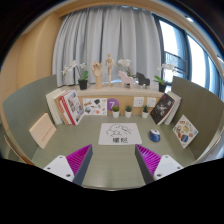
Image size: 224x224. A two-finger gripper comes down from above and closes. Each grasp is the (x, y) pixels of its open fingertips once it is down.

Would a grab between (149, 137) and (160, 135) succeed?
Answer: Yes

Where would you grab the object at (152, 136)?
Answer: [[148, 135], [160, 136]]

